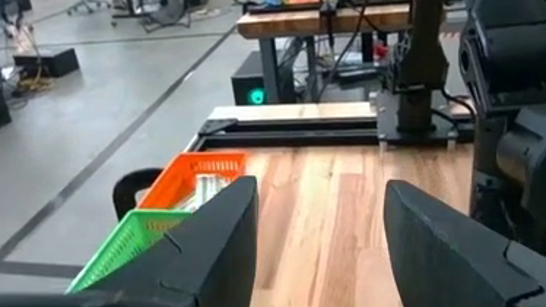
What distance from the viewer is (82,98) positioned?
147.29 inches

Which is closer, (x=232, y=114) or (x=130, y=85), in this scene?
(x=232, y=114)

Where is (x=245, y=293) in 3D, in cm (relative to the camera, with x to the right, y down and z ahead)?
(-0.5, 2.5, 8.9)

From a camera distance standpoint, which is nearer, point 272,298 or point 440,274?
point 440,274

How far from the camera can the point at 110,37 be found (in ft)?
17.69

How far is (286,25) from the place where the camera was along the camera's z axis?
1.75 metres

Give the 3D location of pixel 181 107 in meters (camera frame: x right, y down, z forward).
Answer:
(-0.638, -0.325, 3.329)

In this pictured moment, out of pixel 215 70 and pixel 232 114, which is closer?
pixel 232 114

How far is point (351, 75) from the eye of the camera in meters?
2.80

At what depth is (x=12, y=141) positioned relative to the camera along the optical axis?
10.452ft

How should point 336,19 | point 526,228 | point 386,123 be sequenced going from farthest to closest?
point 336,19, point 386,123, point 526,228

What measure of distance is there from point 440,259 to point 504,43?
33.5 centimetres

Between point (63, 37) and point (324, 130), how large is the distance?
5358mm

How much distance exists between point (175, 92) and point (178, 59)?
0.85m

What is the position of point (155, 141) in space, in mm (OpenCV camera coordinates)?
(-713, -78, 2903)

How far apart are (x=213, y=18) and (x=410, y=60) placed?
529.2 cm

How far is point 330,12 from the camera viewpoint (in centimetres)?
168.0

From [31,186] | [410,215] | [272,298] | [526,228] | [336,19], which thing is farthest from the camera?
[31,186]

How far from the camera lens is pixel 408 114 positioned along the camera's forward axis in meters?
0.76

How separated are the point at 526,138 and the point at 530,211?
5.3 cm

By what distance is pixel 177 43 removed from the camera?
4906mm

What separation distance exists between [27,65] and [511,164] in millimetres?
4695

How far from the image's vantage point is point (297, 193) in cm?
69.2
